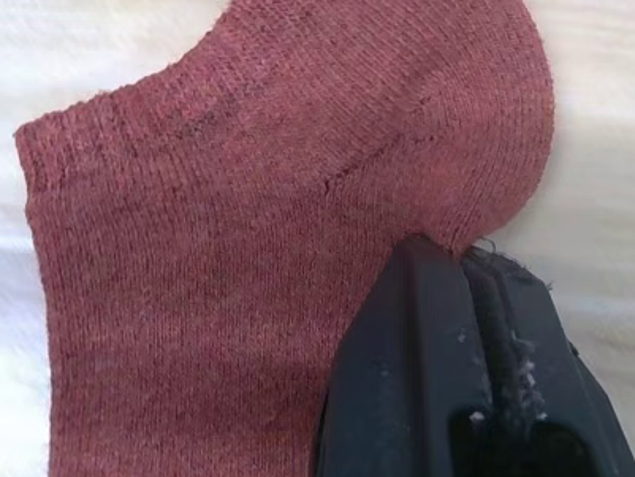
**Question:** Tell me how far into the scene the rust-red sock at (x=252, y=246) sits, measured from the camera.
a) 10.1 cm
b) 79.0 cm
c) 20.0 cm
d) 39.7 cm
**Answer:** a

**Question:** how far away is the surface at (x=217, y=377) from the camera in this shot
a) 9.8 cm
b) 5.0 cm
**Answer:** a

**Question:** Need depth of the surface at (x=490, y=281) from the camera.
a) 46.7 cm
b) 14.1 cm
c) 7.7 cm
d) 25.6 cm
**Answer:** c

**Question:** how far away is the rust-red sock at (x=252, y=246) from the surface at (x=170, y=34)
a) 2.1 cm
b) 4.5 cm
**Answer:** b

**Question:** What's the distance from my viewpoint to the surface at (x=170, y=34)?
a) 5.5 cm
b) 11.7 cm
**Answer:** b

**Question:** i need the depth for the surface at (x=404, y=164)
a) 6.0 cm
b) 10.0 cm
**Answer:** b

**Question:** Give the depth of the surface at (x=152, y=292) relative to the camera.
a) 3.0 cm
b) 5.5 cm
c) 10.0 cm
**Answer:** c

